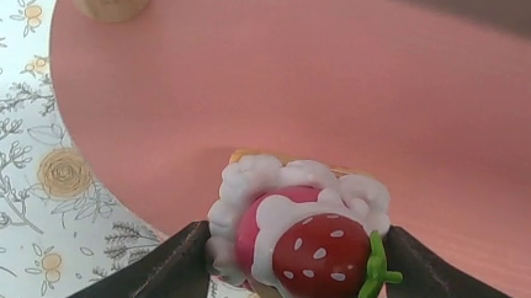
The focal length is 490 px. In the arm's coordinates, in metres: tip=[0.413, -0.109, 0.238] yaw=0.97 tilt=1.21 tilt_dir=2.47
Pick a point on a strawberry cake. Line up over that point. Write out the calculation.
Strawberry cake: at (298, 230)
Spot straight below the gripper: (296, 235)
Offset right in the picture ≈ -0.004 m
Offset up in the picture ≈ -0.005 m
Picture right, in the arm's axes = (cos(yaw), sin(yaw)) = (cos(0.97), sin(0.97)) = (0.565, 0.825)
Picture up, in the arm's axes = (-sin(yaw), cos(yaw)) = (-0.825, 0.565)
Move = offset right × picture right + offset up × picture up = -0.004 × (0.565, 0.825) + (-0.005) × (-0.825, 0.565) = (0.002, -0.006) m
Goal = tip + move = (0.413, -0.109) + (0.002, -0.006) = (0.415, -0.115) m
Length of the move = √(0.002² + (-0.006)²) = 0.006 m
Already lined up (within 0.02 m)? 0.006 < 0.02, so yes
